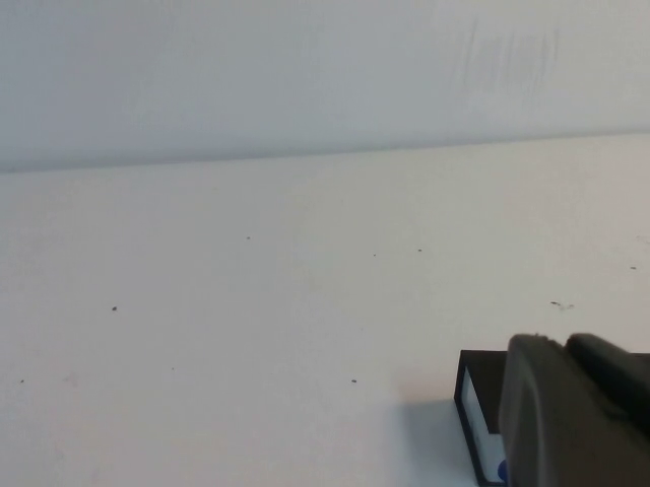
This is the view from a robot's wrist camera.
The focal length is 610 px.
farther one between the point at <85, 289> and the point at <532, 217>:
The point at <532, 217>
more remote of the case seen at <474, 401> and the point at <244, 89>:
The point at <244, 89>
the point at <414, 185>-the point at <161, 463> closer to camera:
The point at <161, 463>
